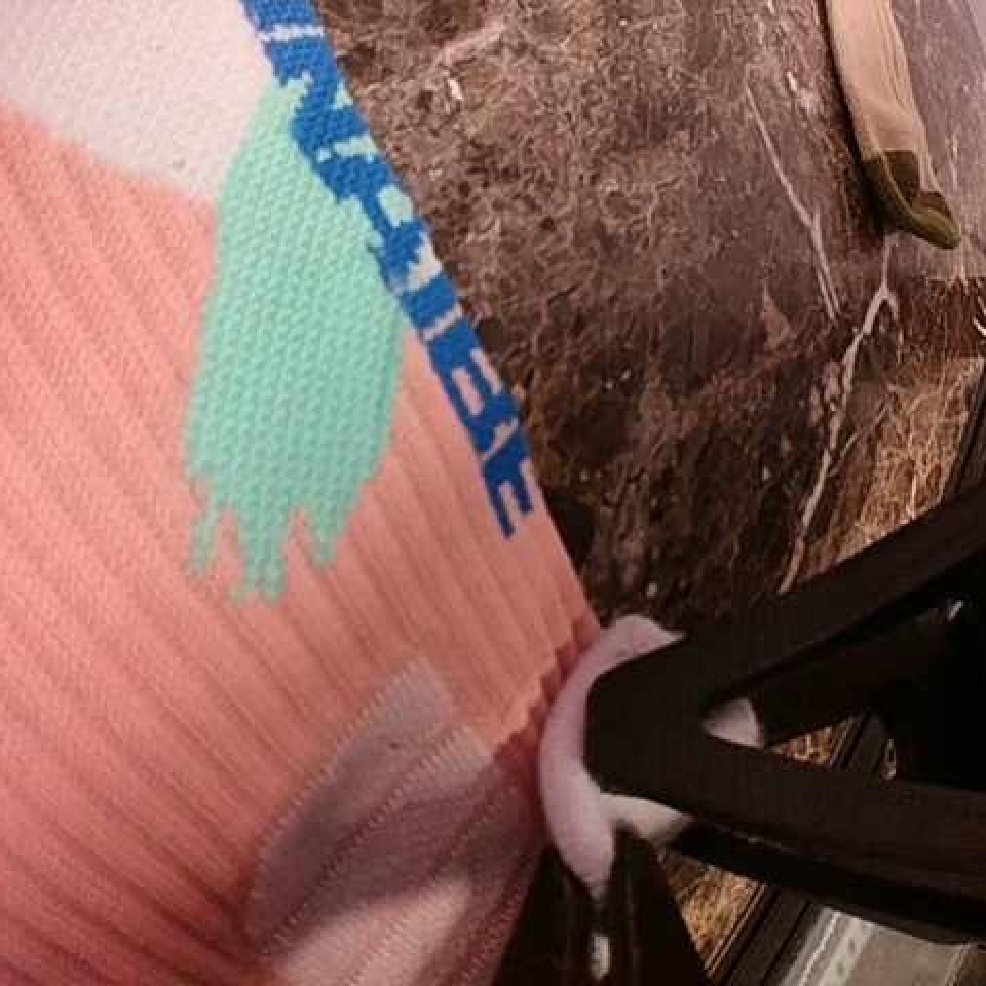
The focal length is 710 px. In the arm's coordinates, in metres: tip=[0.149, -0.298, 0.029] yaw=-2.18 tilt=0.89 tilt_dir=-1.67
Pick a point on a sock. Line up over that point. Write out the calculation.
Sock: at (861, 29)
Going straight down, the gripper lands at: (536, 835)
Gap right in the image ≈ 0.159 m
Gap up in the image ≈ 0.217 m
Image right, in the arm's axes = (cos(yaw), sin(yaw)) = (cos(-2.18), sin(-2.18)) = (-0.572, -0.820)
Image up, in the arm's axes = (-sin(yaw), cos(yaw)) = (0.820, -0.572)
Move = gap right * image right + gap up * image up = 0.159 * (-0.572, -0.820) + 0.217 * (0.820, -0.572) = (0.087, -0.255) m
New position = tip + move = (0.149, -0.298) + (0.087, -0.255) = (0.236, -0.553) m
Distance to move = sqrt(0.087^2 + (-0.255)^2) = 0.269 m
Lined up before the move (within 0.02 m)? 0.269 >= 0.02, so no
